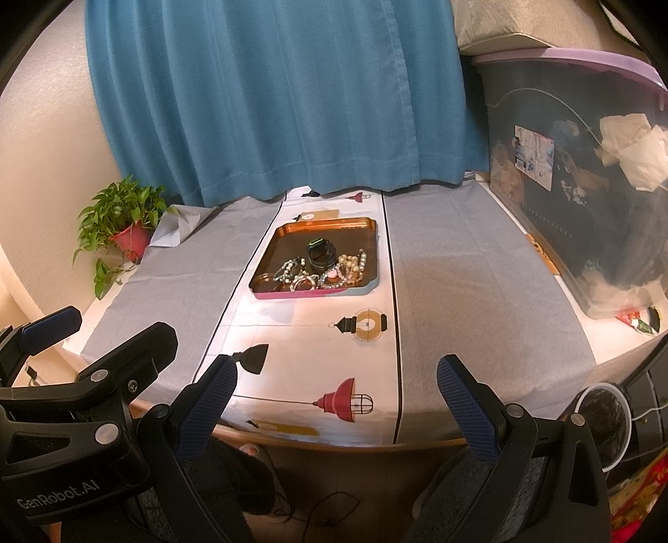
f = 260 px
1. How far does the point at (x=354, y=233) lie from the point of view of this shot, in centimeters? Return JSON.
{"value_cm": 60.4}
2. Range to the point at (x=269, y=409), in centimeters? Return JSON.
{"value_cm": 32.4}
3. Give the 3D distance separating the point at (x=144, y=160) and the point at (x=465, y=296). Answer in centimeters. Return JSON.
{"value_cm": 107.4}
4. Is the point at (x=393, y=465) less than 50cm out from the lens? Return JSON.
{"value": false}
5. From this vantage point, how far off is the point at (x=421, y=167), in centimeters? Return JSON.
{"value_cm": 68.4}
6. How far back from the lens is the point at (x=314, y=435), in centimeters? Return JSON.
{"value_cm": 35.7}
